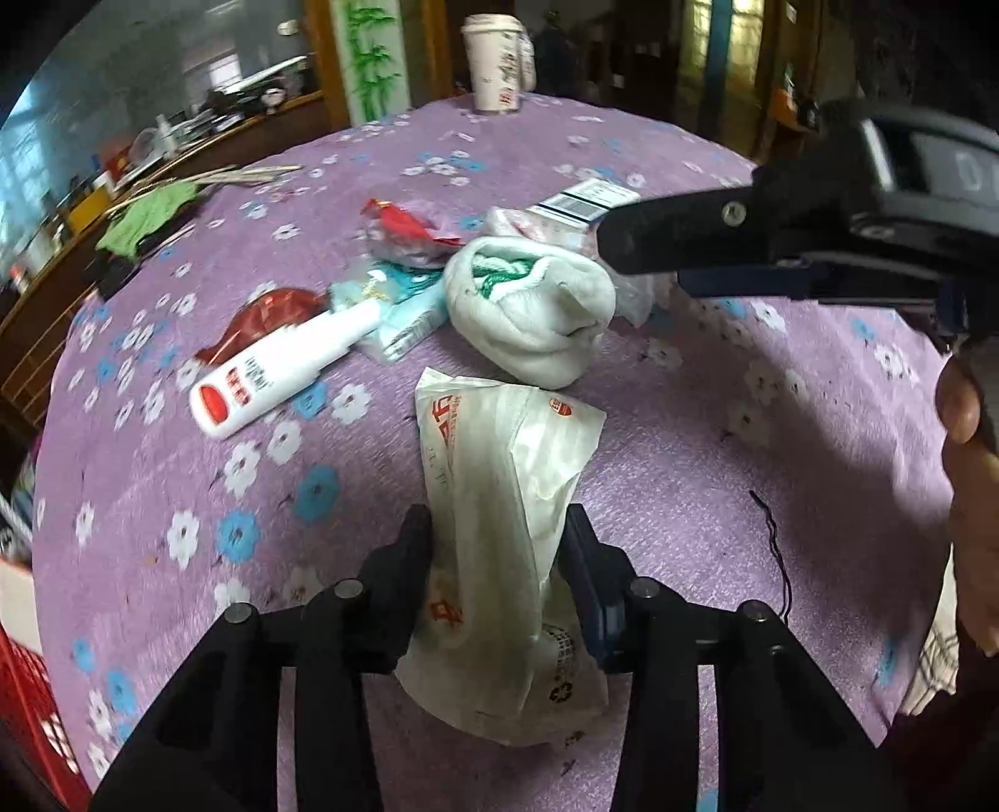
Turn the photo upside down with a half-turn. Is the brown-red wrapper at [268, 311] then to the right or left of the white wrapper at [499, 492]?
right
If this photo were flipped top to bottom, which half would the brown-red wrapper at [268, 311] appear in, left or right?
left
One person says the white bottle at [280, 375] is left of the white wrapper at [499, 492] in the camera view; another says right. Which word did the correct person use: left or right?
left
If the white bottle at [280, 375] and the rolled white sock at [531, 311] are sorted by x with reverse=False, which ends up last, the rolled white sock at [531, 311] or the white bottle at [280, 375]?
the rolled white sock
